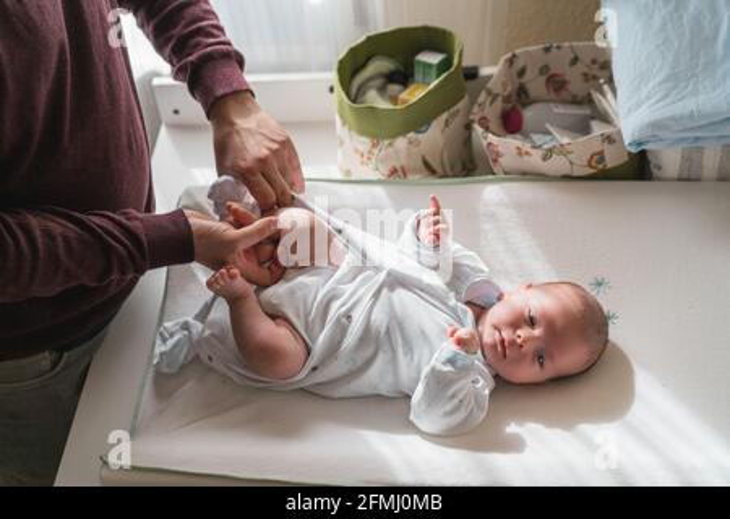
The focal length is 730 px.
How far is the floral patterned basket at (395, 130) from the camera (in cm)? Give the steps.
Edges: (403, 26), (402, 179)
True size ≈ 26.4 cm
Size in the image = √((403 - 402)² + (179 - 26)²) = 153 px
Distance = focal length · true size / size in the image = 730 · 26.4 / 153 = 126.0 cm
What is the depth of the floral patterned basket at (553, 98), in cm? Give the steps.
Edges: (473, 156), (641, 156)
True size ≈ 30.0 cm
Size in the image = 641 - 473 = 168 px
Distance = focal length · true size / size in the image = 730 · 30.0 / 168 = 130.4 cm
